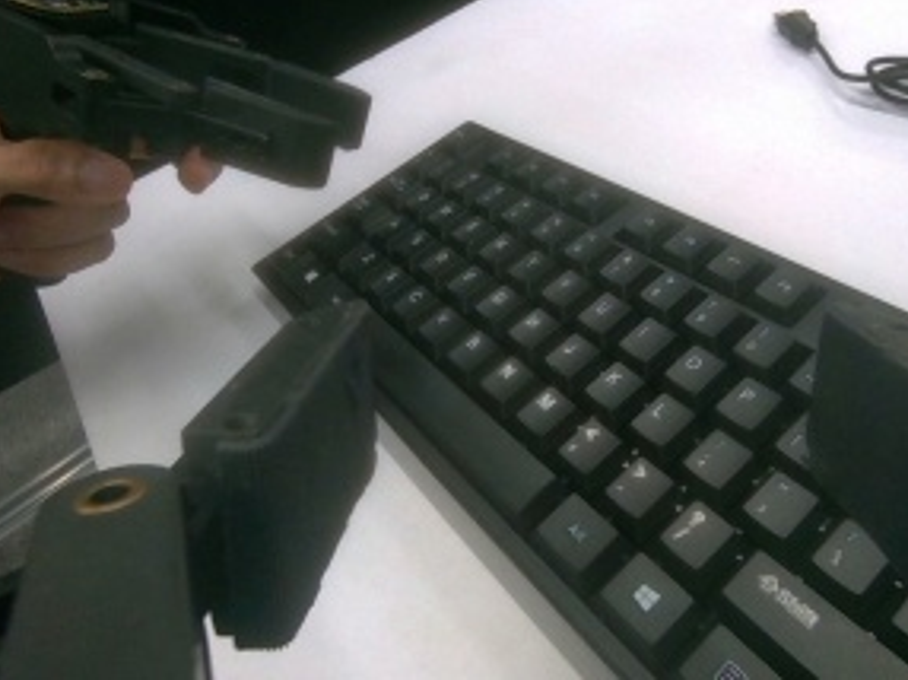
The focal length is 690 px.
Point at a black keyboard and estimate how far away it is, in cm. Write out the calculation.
Pixel: (598, 335)
Edges: (528, 578), (847, 291)
Span in pixels = sqrt((847 - 528)^2 + (578 - 291)^2) = 429 px
Real span ≈ 12.4 cm
Distance = focal length * real span / span in pixels = 690 * 12.4 / 429 = 19.9 cm
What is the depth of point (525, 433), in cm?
20.2
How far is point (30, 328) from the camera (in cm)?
112.3
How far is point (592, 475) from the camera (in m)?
0.184
